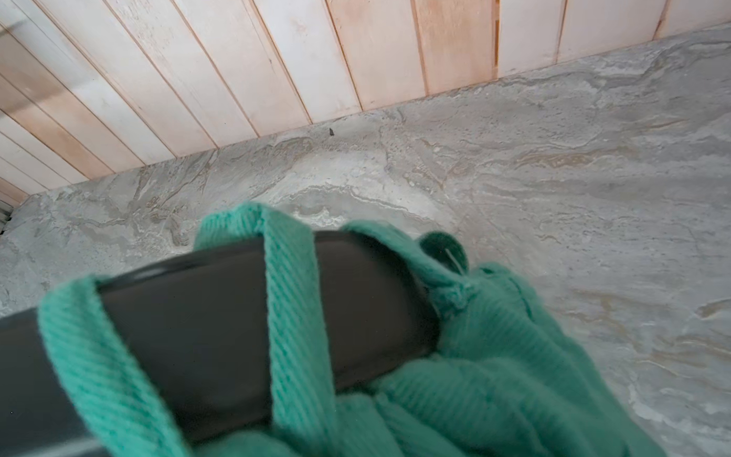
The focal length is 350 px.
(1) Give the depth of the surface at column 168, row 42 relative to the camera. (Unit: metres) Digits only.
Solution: 0.356
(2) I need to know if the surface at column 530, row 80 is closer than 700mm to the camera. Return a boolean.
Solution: True
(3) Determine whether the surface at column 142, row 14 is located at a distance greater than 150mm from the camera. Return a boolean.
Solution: True
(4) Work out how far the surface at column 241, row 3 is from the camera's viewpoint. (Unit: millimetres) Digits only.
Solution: 323
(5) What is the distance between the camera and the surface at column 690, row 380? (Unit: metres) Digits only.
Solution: 0.238
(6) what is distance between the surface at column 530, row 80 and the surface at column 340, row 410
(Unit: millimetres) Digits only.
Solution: 378
